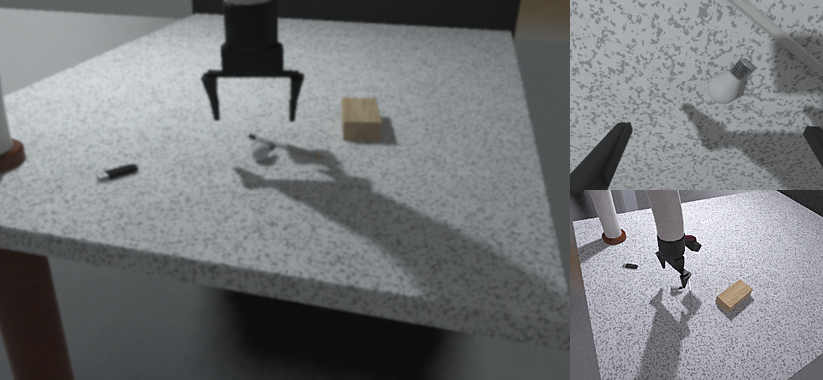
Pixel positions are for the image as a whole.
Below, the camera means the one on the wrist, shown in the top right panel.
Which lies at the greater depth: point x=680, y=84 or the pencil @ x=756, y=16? Probably point x=680, y=84.
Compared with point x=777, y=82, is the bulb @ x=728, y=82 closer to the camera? Yes.
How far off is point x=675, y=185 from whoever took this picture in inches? I'd say 9.5 inches.
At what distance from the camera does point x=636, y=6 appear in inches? 4.4 inches from the camera.
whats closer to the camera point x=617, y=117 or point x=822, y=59 Closer: point x=822, y=59
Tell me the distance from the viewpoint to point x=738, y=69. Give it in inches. It's about 4.7 inches away.
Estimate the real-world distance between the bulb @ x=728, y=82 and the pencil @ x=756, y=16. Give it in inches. They're about 1.8 inches apart.
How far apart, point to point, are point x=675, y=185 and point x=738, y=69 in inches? The distance is about 7.5 inches.
